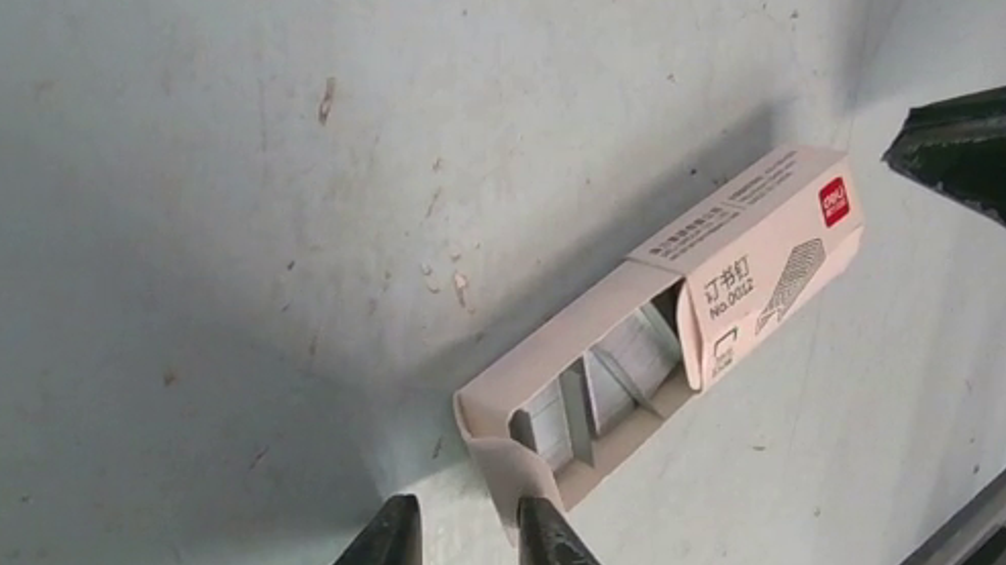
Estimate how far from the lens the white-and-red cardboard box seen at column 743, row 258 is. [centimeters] 16.8
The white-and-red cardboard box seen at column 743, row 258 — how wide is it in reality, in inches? 1.2
